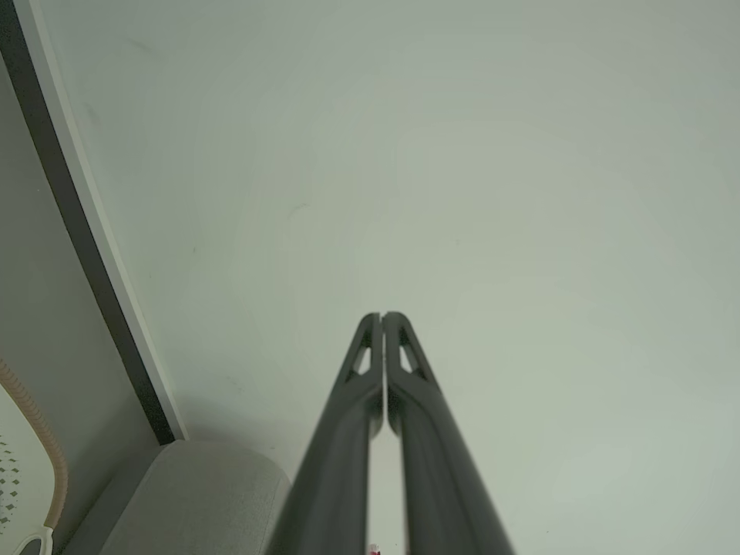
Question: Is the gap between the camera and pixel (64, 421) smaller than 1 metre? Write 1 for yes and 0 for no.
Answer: 1

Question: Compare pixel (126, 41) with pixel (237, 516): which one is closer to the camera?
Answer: Pixel (126, 41).

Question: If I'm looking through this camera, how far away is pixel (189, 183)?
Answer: 0.569 metres.

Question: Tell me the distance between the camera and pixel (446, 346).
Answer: 0.687 metres.

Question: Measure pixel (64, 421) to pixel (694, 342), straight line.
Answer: 1.091 metres.

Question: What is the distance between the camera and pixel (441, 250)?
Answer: 0.600 metres.

